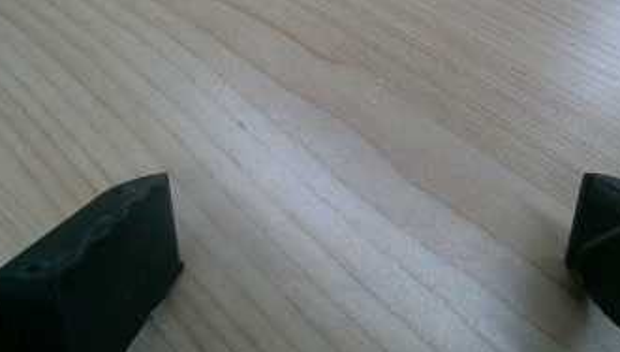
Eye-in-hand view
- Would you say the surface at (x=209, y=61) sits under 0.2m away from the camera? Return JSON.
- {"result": true}
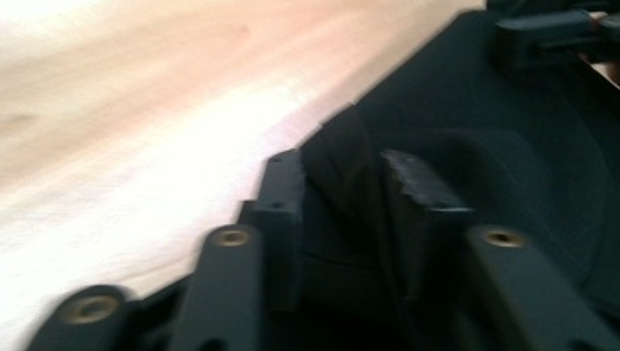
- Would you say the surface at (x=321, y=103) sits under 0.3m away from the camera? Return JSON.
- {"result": true}
